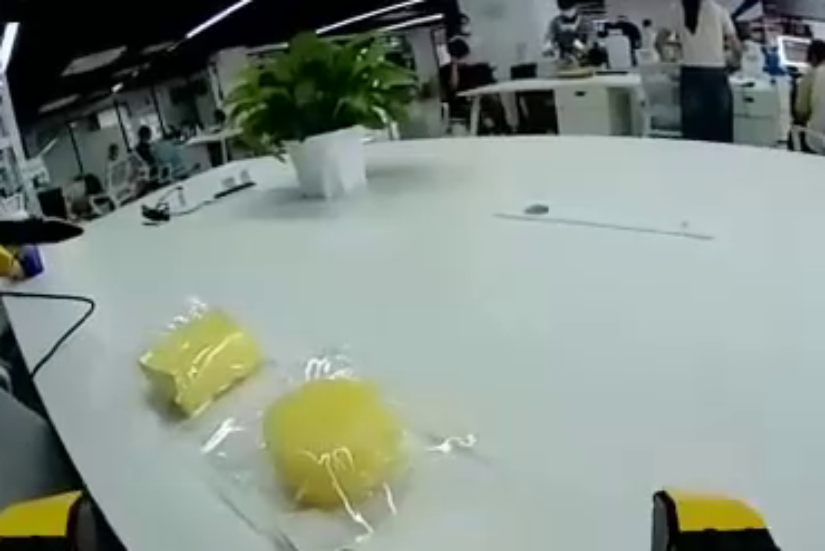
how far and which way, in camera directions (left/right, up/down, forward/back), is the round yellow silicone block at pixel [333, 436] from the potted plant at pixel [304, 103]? Right by 0.102 m; down by 0.414 m; back by 0.537 m
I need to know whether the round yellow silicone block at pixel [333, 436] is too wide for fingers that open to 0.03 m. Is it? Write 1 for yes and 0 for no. 1
